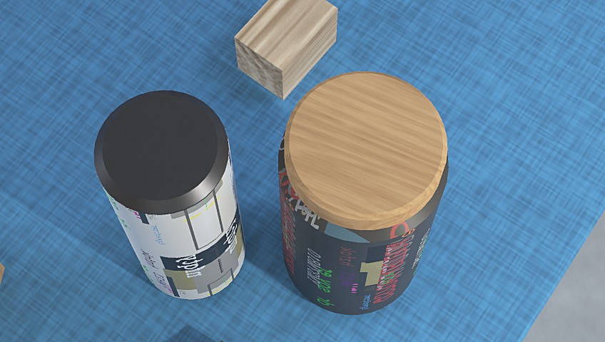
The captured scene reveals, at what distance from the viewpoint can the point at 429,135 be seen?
399mm

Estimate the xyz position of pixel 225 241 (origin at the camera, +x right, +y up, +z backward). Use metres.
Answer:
(-0.034, -0.031, -0.461)

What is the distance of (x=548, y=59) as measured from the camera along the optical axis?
0.569 m

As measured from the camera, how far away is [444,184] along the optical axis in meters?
0.412

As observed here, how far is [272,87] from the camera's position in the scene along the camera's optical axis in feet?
1.818

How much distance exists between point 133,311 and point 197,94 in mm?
124

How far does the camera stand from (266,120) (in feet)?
1.820

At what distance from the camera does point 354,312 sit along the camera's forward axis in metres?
0.504

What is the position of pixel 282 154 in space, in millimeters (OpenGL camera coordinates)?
(-8, 6, -415)

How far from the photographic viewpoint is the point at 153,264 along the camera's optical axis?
468mm

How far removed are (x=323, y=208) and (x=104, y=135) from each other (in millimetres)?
91

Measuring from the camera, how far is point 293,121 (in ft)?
1.315

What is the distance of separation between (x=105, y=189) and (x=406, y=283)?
16.7 centimetres

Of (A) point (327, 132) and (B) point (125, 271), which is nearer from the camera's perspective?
(A) point (327, 132)

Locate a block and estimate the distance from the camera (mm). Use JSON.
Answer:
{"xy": [285, 42], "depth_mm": 533}

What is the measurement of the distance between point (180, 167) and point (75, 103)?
179 millimetres

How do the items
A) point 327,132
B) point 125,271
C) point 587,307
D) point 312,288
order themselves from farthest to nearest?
point 587,307
point 125,271
point 312,288
point 327,132

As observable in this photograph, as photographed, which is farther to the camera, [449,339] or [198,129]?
[449,339]
